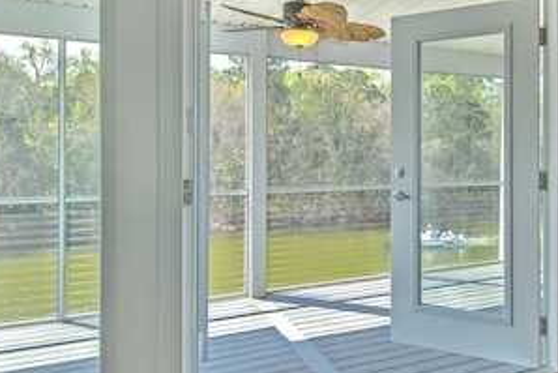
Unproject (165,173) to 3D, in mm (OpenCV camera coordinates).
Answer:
(-384, -49, 2017)

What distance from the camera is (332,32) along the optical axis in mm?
3607

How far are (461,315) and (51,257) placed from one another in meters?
2.19

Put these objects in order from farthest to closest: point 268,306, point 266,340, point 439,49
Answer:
point 268,306
point 266,340
point 439,49

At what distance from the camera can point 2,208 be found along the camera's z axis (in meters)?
1.99

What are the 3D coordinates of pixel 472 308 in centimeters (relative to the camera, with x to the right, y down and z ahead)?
(119, 75, 299)

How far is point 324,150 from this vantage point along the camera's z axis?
521 centimetres

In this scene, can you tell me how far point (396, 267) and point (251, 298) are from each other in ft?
6.30

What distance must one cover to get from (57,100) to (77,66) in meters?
0.14

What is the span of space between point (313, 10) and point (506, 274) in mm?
2025

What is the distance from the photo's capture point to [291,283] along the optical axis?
516 centimetres

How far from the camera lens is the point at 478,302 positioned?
297 cm

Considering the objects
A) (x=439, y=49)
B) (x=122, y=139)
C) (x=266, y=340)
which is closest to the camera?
(x=122, y=139)

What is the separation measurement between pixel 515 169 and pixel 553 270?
0.60m

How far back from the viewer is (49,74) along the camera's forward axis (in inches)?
78.6

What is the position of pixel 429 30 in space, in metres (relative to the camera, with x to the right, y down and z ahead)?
(0.95, -0.97, 3.08)

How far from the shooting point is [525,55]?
2.67 metres

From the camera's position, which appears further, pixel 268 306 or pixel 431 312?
pixel 268 306

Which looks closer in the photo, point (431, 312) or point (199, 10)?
point (199, 10)

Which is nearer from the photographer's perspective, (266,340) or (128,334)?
(128,334)

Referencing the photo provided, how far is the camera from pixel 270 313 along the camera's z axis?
433 centimetres

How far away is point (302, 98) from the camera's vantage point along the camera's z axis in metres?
5.10

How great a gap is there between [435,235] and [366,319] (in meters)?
1.12
